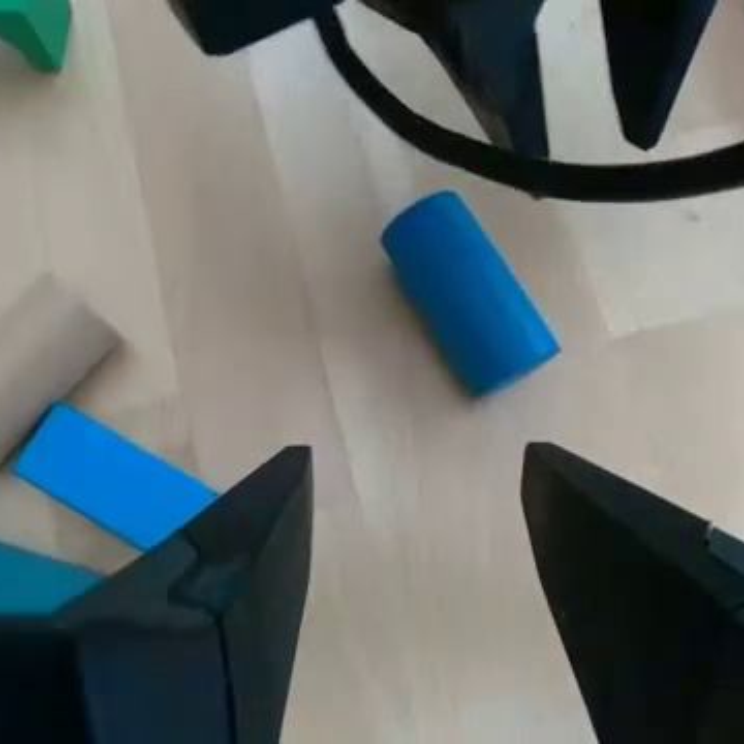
With the gripper opened to 0.02 m, will the blue cylinder near [468, 294] fit between the fingers? Yes or no?
no
Need to know how long the blue cylinder near [468, 294] is before moving on. (Unit: metres) A rough figure will do. Answer in a sentence.
Tip to tip, the blue cylinder near [468, 294] measures about 0.06 m.
